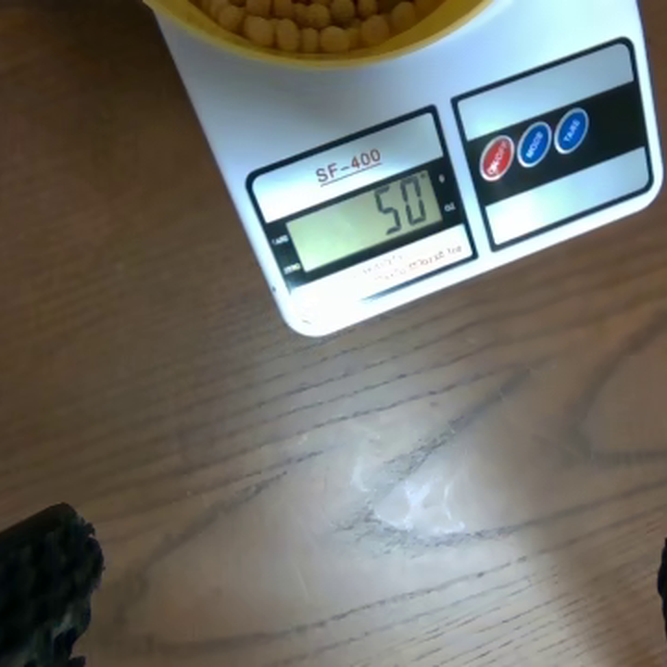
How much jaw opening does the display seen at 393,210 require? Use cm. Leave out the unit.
1.8
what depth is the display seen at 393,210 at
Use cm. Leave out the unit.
20.8
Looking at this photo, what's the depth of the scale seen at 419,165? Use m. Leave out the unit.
0.204
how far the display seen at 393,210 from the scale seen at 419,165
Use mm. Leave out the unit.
17
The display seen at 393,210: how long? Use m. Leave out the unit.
0.051
